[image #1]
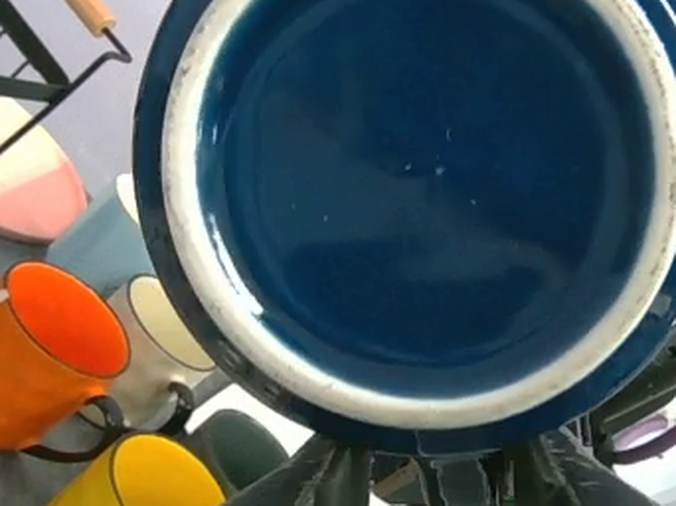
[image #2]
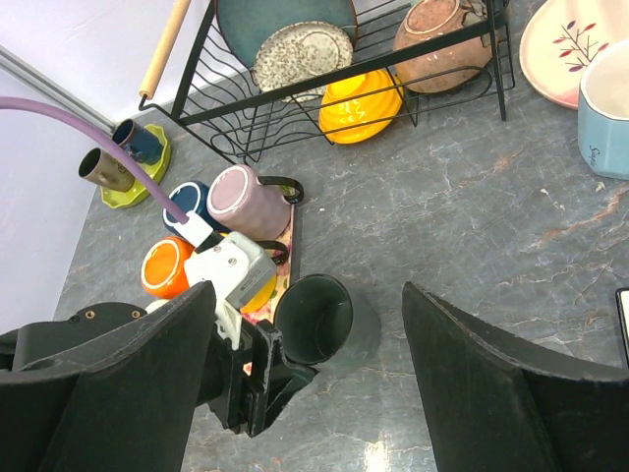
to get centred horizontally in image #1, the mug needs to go right.
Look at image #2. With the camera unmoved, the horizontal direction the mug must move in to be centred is left.
